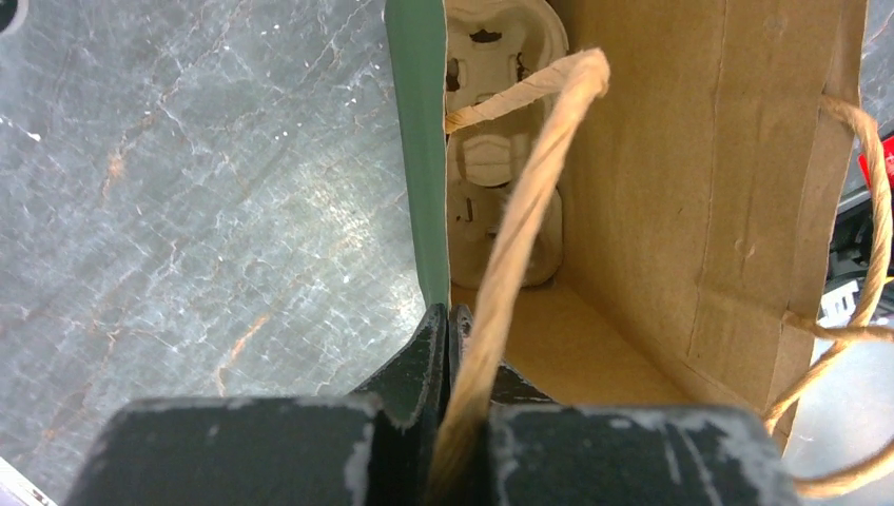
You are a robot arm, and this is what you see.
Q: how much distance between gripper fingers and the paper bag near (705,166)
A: My estimate: 0.127 meters.
